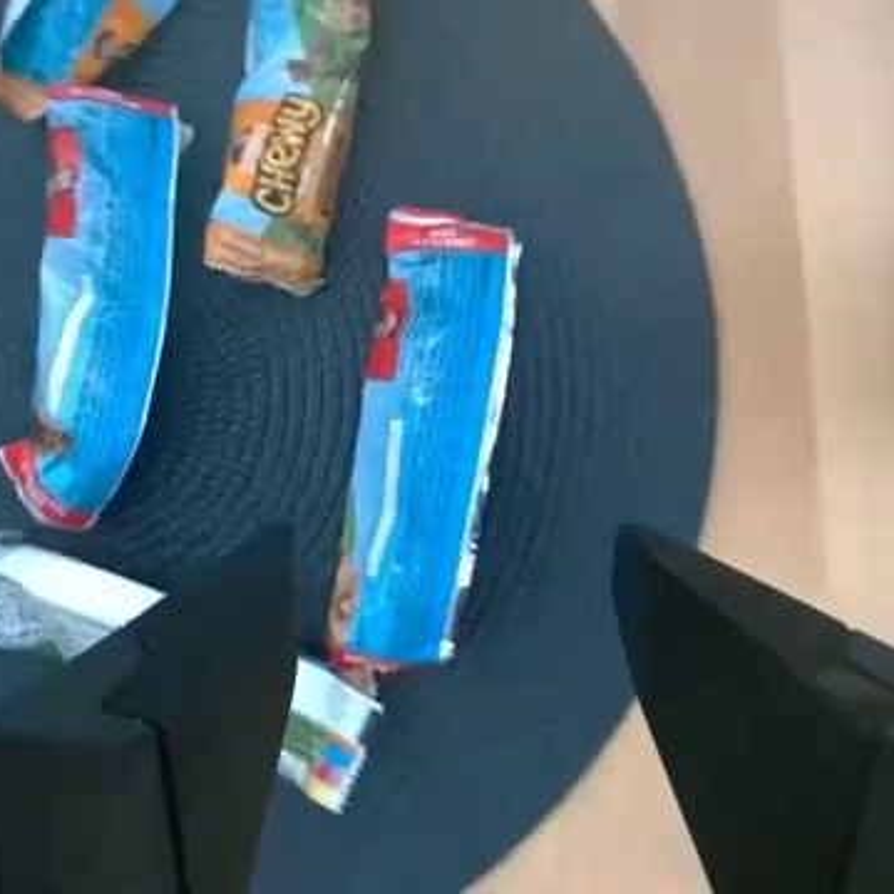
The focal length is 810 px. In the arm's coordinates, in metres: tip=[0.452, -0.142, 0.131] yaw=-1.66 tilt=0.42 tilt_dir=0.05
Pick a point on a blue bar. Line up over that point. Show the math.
Blue bar: at (420, 435)
Spot straight below the gripper: (440, 537)
Offset right in the image ≈ -0.005 m
Offset up in the image ≈ 0.028 m
Image right, in the arm's axes = (cos(yaw), sin(yaw)) = (cos(-1.66), sin(-1.66)) = (-0.089, -0.996)
Image up, in the arm's axes = (-sin(yaw), cos(yaw)) = (0.996, -0.089)
Move = offset right × image right + offset up × image up = -0.005 × (-0.089, -0.996) + 0.028 × (0.996, -0.089) = (0.028, 0.002) m
Goal = tip + move = (0.452, -0.142) + (0.028, 0.002) = (0.480, -0.140) m
Distance to move = √(0.028² + 0.002²) = 0.028 m
Lined up already (within 0.02 m)? 0.028 ≥ 0.02, so no
